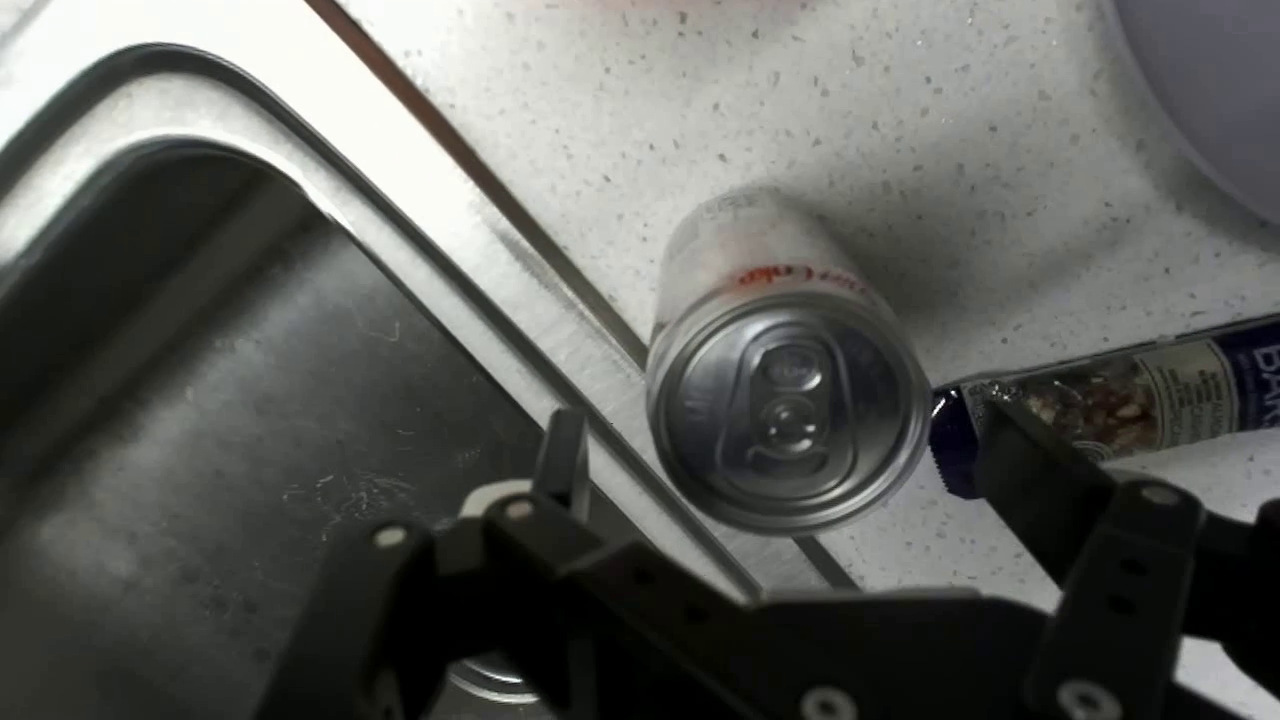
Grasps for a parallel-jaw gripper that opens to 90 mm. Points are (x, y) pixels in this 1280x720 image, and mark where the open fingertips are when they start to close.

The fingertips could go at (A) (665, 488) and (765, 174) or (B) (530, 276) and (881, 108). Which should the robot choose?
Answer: A

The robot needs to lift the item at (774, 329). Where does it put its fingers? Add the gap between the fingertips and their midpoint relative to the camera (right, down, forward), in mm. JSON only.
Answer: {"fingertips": [[614, 407], [936, 305]], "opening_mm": 77, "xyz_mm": [28, 2, 169]}

